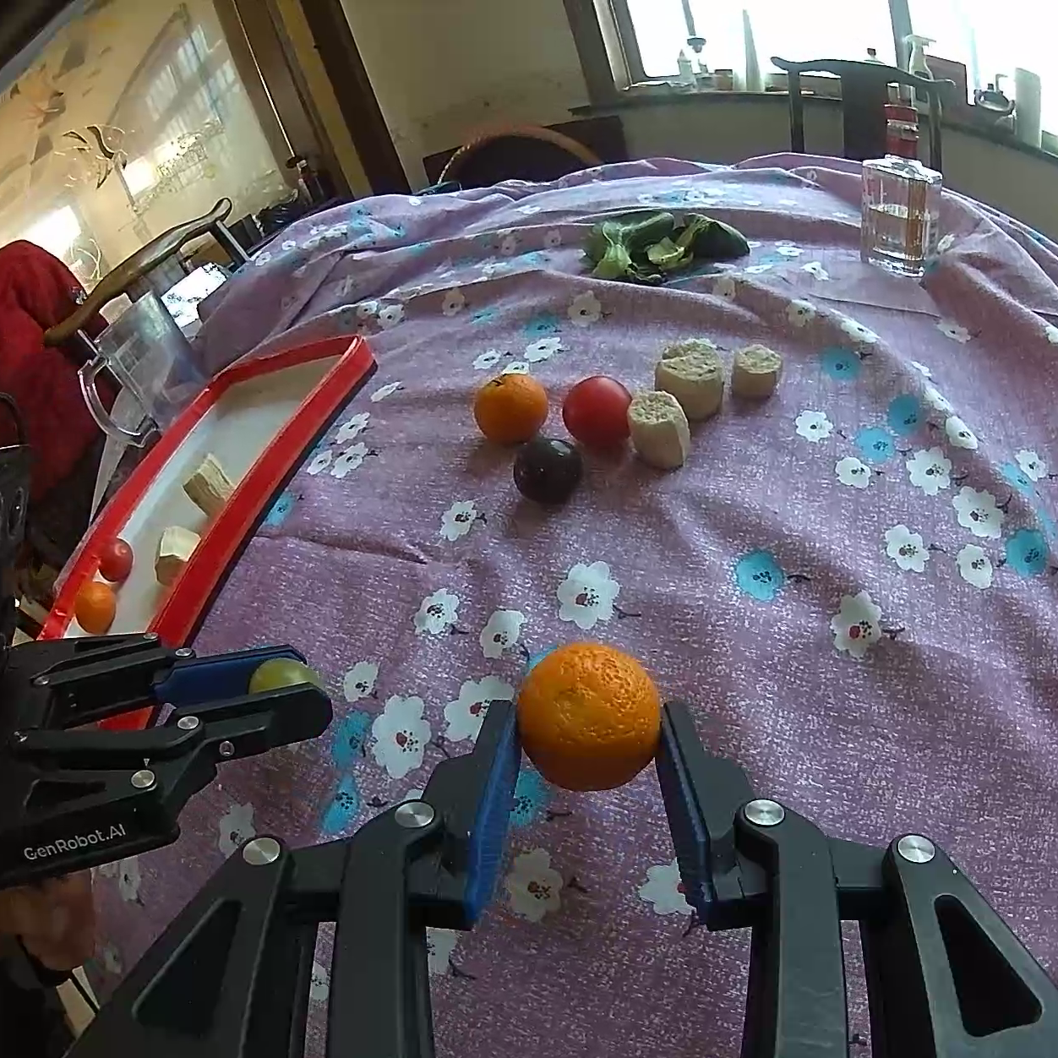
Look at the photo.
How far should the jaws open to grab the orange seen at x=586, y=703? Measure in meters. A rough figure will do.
My estimate is 0.03 m.
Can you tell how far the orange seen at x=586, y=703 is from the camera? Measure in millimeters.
Its depth is about 108 mm.
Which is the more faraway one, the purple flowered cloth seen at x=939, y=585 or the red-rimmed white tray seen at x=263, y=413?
The red-rimmed white tray, by depth.
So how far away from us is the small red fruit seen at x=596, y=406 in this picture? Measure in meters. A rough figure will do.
It's about 0.21 m away.
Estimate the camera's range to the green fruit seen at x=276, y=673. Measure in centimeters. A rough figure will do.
Around 15 cm.
